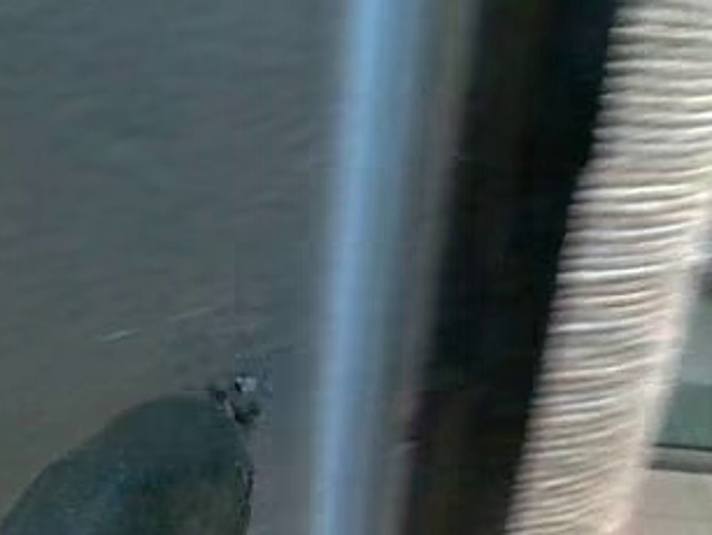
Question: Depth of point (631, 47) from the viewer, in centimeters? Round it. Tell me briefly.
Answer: The camera sees point (631, 47) at a depth of 9 cm.

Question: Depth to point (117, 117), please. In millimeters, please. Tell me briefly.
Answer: The range from the camera to point (117, 117) is 95 mm.

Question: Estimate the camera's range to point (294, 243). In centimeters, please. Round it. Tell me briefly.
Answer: Seen from the camera, point (294, 243) lies at a depth of 10 cm.

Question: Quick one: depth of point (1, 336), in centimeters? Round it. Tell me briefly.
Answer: The camera is separated from point (1, 336) by 10 cm.

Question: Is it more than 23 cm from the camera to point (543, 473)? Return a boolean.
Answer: False

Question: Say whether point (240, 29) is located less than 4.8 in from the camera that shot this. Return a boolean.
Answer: True

